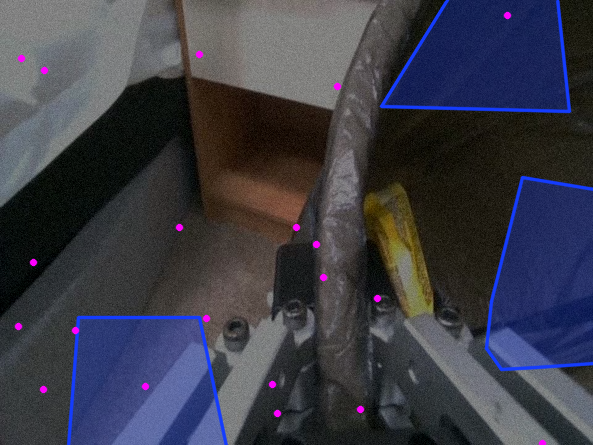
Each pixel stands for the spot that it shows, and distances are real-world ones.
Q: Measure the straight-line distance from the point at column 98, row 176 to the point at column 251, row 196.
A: approx. 33.2 cm
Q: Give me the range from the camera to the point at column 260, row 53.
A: approx. 51.9 cm
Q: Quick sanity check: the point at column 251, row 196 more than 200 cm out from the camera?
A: no
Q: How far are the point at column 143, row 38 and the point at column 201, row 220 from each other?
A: approx. 36.1 cm
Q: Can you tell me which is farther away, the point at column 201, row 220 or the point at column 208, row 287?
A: the point at column 201, row 220
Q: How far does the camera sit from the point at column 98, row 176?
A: approx. 47.0 cm
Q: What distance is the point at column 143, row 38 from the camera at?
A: approx. 47.8 cm
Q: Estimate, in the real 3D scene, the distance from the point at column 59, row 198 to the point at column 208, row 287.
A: approx. 30.3 cm
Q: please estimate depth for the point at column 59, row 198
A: approx. 41.7 cm
